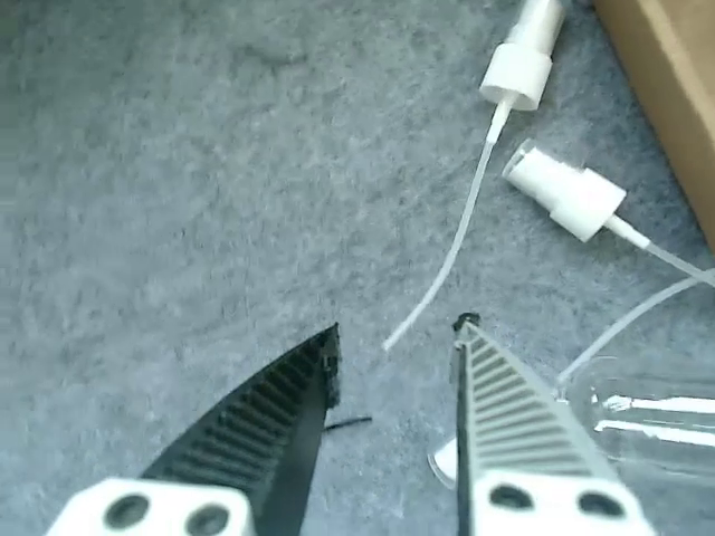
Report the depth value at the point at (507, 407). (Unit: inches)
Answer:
3.9
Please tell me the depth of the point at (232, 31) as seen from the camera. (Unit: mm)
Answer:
229
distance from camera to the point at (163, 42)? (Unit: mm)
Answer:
238
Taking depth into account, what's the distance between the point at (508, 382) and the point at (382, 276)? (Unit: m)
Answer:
0.117
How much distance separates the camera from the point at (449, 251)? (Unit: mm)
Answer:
214
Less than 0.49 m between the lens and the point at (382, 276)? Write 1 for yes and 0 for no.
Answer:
1
